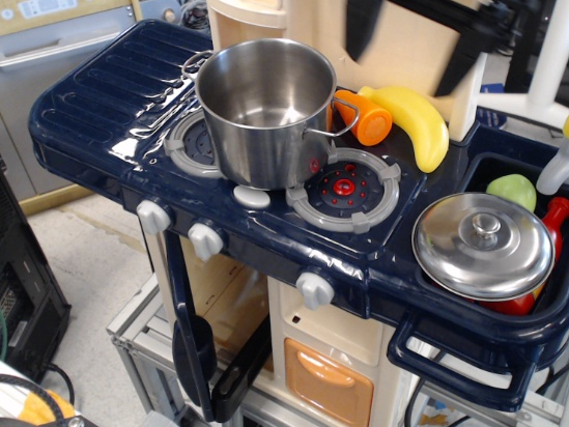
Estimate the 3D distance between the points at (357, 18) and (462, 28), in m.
0.056
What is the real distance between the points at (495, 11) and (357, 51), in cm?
7.8
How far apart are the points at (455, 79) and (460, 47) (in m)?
0.020
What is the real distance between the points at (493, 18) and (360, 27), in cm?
7.0
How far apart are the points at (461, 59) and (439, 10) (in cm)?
2.7
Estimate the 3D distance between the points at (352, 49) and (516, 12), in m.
0.090
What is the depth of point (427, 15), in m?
0.329
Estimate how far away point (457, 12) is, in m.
0.321
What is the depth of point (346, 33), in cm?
34.6
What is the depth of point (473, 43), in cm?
31.8
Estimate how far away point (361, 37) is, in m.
0.344
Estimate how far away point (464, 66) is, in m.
0.329
